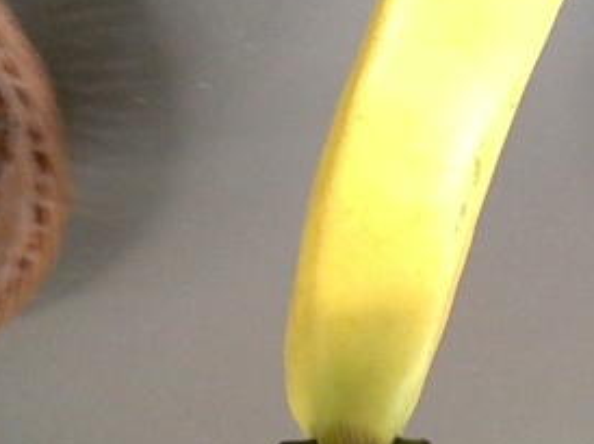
Tell me the distance from the camera to the spot at pixel (61, 87). (Unit: centimeters) Format: JSON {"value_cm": 40}
Compute the depth of the spot at pixel (189, 159) in camera coordinates. (Unit: centimeters) Format: JSON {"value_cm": 43}
I need to know which is nearer the camera, the spot at pixel (155, 59) or the spot at pixel (27, 323). Format: JSON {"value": "spot at pixel (155, 59)"}
The spot at pixel (155, 59) to the spot at pixel (324, 297), how far? (Unit: centimeters) Format: JSON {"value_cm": 27}
The spot at pixel (324, 297) and the spot at pixel (540, 228): which is further from the camera? Format: JSON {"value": "spot at pixel (540, 228)"}
What's the range from the camera to the spot at pixel (148, 109)? (Unit: centimeters) Format: JSON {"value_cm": 41}
what is distance between the spot at pixel (27, 323) and the spot at pixel (61, 87)
(Unit: centimeters) Format: JSON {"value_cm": 14}
